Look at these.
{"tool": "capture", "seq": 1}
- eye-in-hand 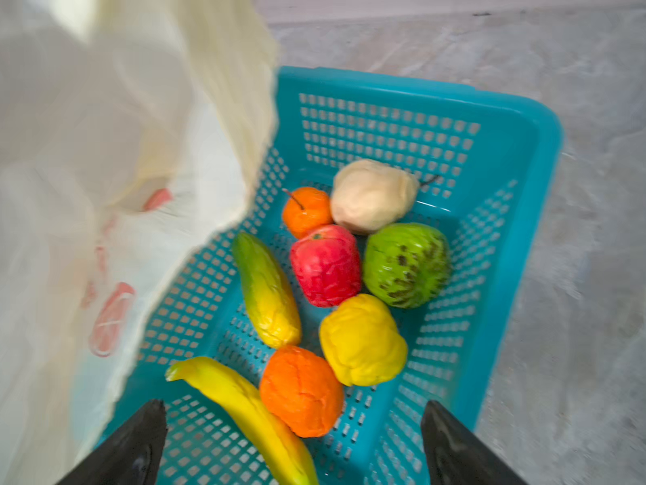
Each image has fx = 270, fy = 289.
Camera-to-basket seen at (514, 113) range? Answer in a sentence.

The camera is 216 millimetres from the basket seen at (514, 113).

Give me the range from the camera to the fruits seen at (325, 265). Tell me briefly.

Roughly 232 millimetres.

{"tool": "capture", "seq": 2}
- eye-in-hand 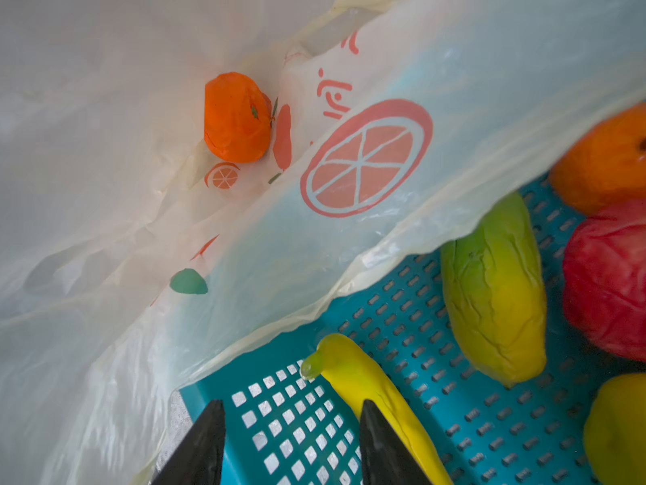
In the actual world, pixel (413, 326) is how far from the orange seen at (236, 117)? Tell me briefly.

About 208 millimetres, straight-line.

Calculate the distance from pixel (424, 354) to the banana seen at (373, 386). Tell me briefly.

approx 45 millimetres

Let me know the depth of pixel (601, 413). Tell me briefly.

Estimated at 143 millimetres.

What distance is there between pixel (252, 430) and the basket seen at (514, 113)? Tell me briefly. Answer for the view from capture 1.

316 millimetres

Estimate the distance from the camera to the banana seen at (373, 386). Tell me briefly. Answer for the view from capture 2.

172 millimetres or so.

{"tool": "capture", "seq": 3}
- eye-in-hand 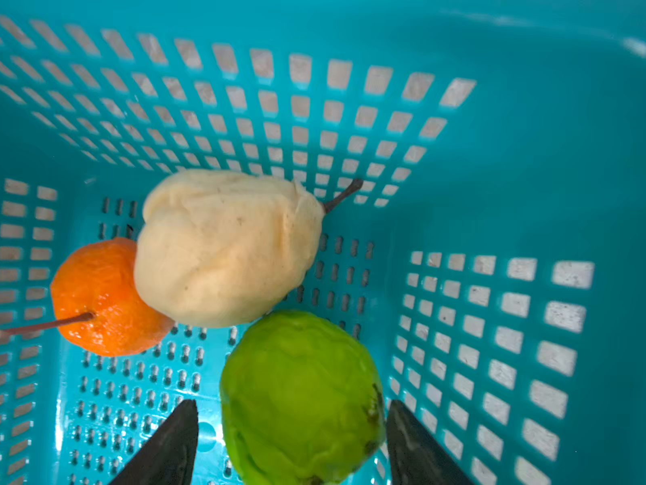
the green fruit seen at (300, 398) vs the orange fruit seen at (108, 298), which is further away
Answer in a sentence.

The orange fruit is deeper.

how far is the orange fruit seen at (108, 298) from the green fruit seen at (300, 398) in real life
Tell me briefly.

Close to 96 millimetres.

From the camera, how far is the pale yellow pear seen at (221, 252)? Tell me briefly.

About 94 millimetres.

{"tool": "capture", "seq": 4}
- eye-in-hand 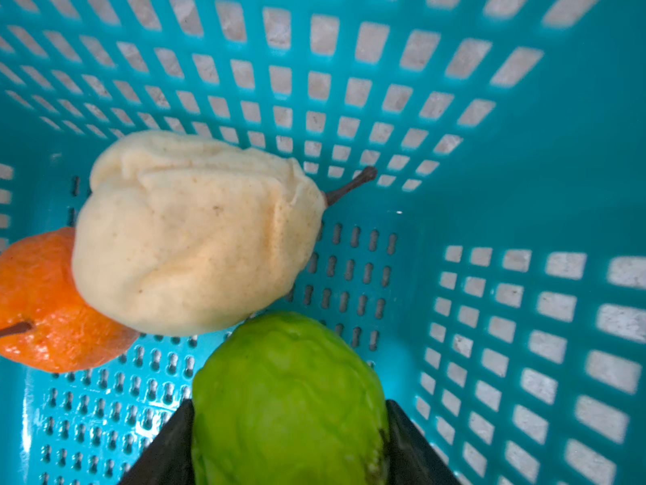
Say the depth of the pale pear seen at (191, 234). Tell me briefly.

About 71 millimetres.

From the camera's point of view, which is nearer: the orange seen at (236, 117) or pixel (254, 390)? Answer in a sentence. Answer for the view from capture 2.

The closer one is pixel (254, 390).

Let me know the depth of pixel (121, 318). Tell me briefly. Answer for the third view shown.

About 112 millimetres.

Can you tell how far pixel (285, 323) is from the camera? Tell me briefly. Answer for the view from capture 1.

Somewhere near 246 millimetres.

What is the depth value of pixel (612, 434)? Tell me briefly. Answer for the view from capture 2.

137 millimetres, roughly.

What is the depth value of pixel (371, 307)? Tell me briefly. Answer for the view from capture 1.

224 millimetres or so.

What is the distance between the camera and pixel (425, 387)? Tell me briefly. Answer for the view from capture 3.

Somewhere near 123 millimetres.

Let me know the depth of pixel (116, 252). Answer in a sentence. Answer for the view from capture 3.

Its depth is about 122 millimetres.

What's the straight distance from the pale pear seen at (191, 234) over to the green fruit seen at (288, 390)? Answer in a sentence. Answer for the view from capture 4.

My estimate is 46 millimetres.

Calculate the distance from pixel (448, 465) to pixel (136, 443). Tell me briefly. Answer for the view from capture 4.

About 150 millimetres apart.

